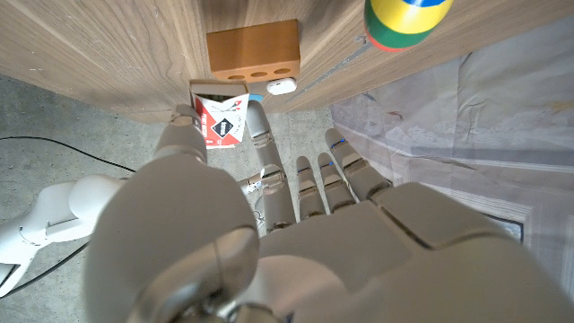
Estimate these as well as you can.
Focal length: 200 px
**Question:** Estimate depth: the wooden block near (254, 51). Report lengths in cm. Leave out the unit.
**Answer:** 22

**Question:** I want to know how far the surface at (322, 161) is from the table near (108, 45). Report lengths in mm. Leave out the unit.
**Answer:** 252

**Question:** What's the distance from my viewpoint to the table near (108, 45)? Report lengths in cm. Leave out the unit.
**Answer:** 21

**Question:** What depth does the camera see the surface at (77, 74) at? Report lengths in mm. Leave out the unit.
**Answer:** 272

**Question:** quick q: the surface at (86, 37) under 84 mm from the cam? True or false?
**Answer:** False.

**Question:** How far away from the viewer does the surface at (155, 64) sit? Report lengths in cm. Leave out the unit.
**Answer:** 27

